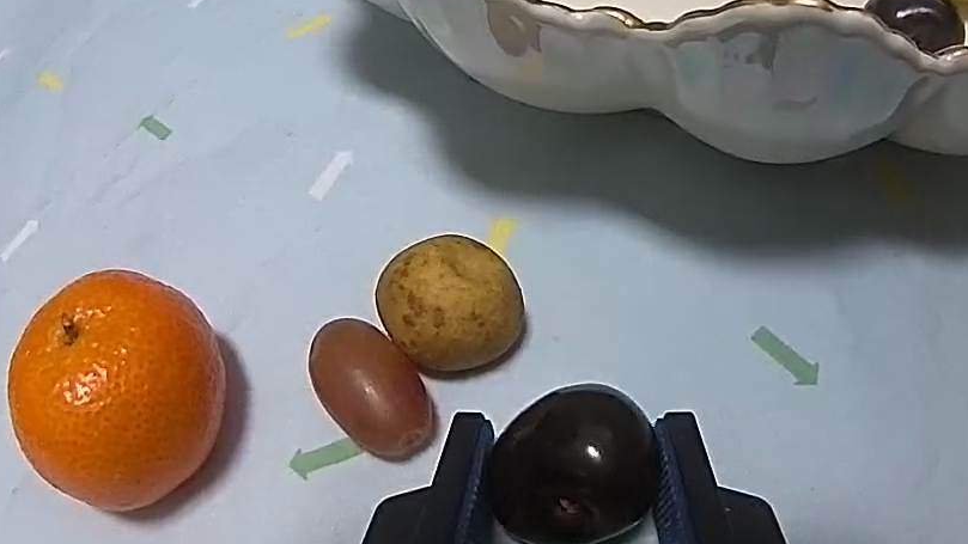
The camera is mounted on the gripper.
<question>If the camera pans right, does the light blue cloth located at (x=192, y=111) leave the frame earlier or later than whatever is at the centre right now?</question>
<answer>Earlier.</answer>
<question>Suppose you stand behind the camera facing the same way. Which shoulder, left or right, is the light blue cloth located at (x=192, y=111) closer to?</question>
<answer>Left.</answer>
